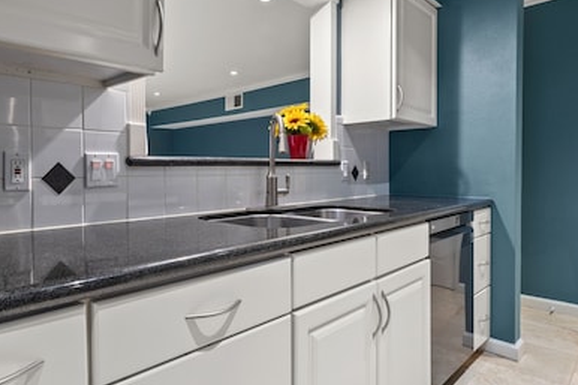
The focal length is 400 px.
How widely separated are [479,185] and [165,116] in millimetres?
5277

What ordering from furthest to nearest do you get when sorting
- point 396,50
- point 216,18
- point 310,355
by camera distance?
point 216,18, point 396,50, point 310,355

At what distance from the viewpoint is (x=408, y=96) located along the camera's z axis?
2.39 metres

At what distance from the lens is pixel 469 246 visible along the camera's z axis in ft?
7.25

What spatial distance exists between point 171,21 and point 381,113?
1839 mm

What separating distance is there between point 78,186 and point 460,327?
1873mm

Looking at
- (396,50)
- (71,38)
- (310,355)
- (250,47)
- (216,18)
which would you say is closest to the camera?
(71,38)

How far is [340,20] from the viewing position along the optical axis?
7.99 ft

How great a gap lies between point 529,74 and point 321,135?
2.12 meters

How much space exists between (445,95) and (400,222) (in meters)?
1.48

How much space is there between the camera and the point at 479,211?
7.83 feet

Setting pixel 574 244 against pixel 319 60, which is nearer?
pixel 319 60

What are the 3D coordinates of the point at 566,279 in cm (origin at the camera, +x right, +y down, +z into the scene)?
(199, 62, 331)

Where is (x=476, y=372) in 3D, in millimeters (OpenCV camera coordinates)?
(959, 936, 2325)

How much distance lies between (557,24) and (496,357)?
2.42 m

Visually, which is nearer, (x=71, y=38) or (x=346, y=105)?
(x=71, y=38)

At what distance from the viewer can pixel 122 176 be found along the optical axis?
1.33 metres

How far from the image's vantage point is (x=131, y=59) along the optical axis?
977mm

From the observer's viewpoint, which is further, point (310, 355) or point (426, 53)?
point (426, 53)

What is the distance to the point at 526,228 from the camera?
11.4ft

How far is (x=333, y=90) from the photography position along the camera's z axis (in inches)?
94.2

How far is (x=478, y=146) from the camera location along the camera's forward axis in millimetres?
2576

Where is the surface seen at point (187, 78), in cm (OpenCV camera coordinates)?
(-124, -138, 470)
